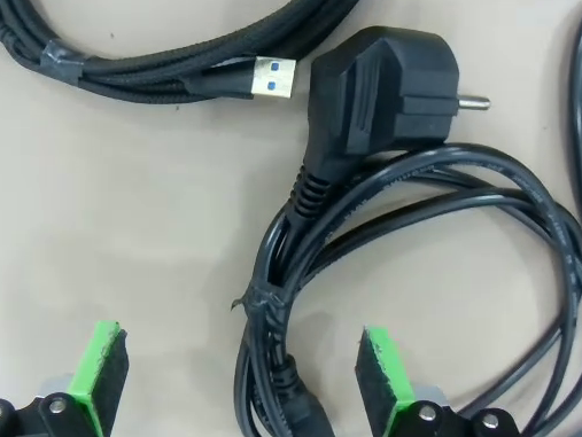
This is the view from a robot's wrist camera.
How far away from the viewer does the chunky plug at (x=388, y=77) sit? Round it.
11 centimeters
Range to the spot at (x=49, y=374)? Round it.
19 centimeters
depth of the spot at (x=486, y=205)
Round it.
15 centimeters
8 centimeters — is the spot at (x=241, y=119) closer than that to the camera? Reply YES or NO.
NO
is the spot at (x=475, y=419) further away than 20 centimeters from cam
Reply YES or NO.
NO
